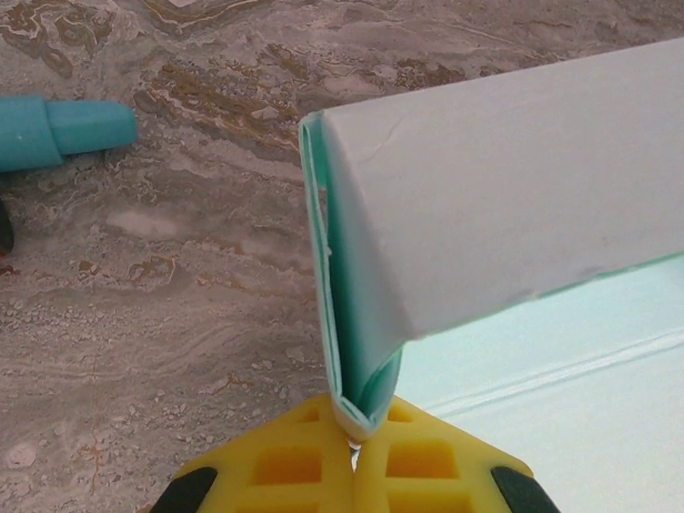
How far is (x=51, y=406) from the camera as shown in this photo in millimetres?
192

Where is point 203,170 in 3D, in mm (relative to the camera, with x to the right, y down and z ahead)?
(-77, -48, 242)

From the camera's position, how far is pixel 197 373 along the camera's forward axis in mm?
214

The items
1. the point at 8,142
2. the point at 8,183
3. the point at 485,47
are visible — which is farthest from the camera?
the point at 485,47

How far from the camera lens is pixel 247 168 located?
250 mm

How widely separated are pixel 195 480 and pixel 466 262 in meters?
0.05

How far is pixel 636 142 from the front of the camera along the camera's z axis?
0.260 ft

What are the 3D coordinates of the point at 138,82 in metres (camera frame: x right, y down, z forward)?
(-0.114, -0.097, 0.243)

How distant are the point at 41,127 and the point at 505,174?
20.5 centimetres

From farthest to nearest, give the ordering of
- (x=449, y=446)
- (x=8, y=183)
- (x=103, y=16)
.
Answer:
(x=103, y=16) → (x=8, y=183) → (x=449, y=446)

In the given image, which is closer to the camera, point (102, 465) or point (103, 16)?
point (102, 465)

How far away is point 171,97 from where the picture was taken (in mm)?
247

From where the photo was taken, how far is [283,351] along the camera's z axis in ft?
0.75

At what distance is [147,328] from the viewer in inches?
8.36

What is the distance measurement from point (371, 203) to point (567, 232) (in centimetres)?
3.2

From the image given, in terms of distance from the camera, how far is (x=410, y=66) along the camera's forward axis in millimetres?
309

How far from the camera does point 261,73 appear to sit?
269 millimetres

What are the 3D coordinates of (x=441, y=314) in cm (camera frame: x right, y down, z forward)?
(1.5, 0.9, 6.3)

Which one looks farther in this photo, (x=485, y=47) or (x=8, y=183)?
(x=485, y=47)

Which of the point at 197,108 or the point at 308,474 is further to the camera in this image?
the point at 197,108

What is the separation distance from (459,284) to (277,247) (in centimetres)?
18.6

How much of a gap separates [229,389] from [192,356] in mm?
24

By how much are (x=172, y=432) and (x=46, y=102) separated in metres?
0.17
